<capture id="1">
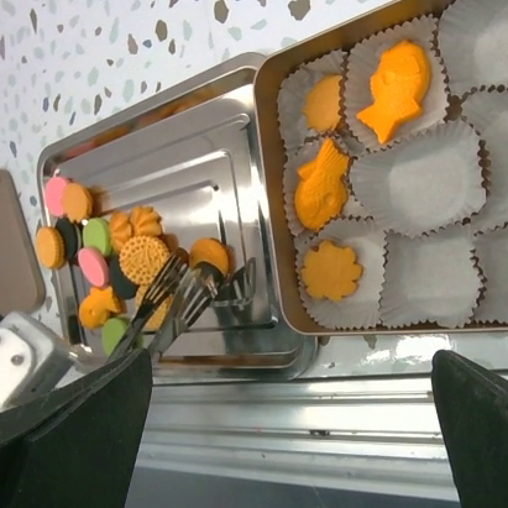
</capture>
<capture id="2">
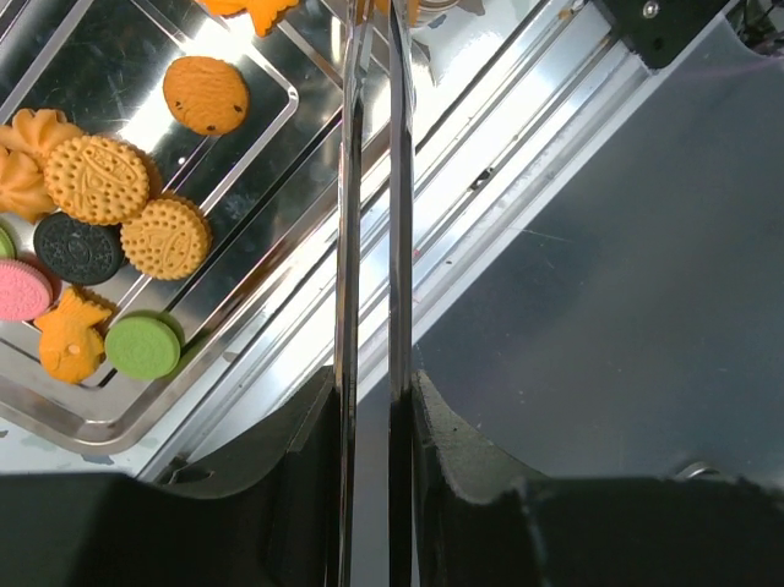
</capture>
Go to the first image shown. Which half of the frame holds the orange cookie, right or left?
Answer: Left
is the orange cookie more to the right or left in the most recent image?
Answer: Left
